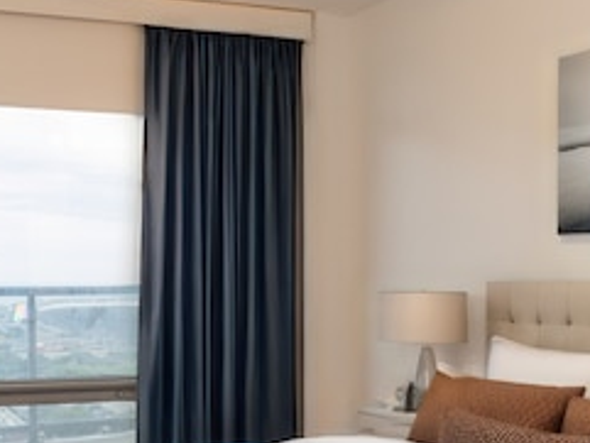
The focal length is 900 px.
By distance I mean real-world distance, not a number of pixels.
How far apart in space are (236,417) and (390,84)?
2.07 metres

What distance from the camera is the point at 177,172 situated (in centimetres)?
499

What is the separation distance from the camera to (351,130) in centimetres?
547

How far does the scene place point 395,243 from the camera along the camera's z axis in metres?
5.03

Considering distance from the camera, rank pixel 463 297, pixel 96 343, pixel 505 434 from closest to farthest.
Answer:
pixel 505 434 → pixel 463 297 → pixel 96 343

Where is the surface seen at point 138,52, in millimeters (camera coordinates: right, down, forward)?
(-884, -940, 5033)

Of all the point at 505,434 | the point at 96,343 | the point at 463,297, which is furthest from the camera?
the point at 96,343

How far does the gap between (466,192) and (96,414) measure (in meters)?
2.40

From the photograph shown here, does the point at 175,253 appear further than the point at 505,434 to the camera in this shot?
Yes

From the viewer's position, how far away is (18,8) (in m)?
4.65

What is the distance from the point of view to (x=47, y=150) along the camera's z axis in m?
4.93

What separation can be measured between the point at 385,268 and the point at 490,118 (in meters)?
1.20

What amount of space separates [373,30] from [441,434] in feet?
9.30

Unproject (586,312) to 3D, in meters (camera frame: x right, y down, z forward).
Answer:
(1.13, 0.36, 3.56)

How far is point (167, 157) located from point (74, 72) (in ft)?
2.24

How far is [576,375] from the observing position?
327cm

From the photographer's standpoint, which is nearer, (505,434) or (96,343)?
(505,434)

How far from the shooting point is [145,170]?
16.3 feet

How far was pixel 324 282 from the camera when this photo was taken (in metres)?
5.38

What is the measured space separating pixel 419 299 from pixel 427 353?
0.36 metres

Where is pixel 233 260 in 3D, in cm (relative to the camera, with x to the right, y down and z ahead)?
(-35, 23, 508)

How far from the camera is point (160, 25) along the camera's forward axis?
16.3 feet
